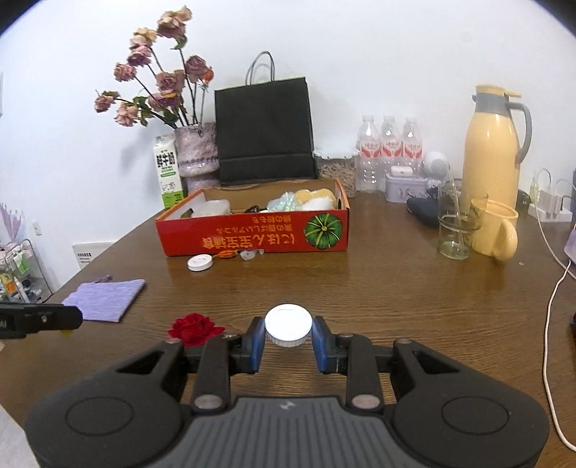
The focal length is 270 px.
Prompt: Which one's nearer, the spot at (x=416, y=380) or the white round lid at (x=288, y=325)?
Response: the spot at (x=416, y=380)

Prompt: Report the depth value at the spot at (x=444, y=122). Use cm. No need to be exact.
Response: about 62 cm

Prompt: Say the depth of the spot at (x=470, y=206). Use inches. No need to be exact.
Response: about 13 in

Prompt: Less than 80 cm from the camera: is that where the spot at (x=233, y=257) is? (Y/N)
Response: Y

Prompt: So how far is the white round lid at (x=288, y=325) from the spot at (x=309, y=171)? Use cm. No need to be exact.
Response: about 58 cm

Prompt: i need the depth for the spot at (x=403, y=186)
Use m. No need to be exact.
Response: about 0.62 m

